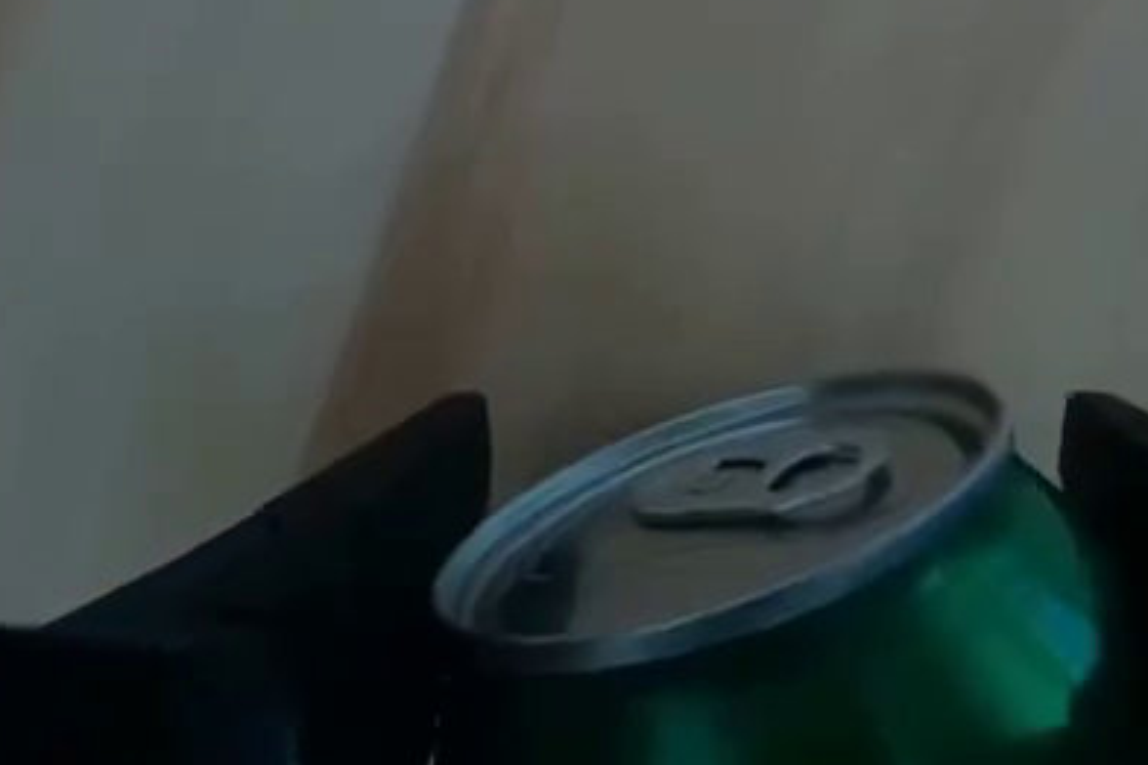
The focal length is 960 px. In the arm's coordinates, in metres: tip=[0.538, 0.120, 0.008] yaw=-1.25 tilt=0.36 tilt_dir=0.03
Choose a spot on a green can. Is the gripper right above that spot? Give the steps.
Green can: pixel (774, 608)
Going straight down, the gripper lands at: (763, 437)
Gap right in the image ≈ -0.005 m
Gap up in the image ≈ -0.009 m
Image right, in the arm's axes = (cos(yaw), sin(yaw)) = (cos(-1.25), sin(-1.25)) = (0.315, -0.949)
Image up, in the arm's axes = (-sin(yaw), cos(yaw)) = (0.949, 0.315)
Move = gap right · image right + gap up · image up = -0.005 · (0.315, -0.949) + (-0.009) · (0.949, 0.315) = (-0.010, 0.002) m
Goal = tip + move = (0.538, 0.120) + (-0.010, 0.002) = (0.528, 0.122) m
Distance to move = √((-0.010)² + 0.002²) = 0.010 m
Lined up (within 0.02 m)? 0.010 < 0.02, so yes
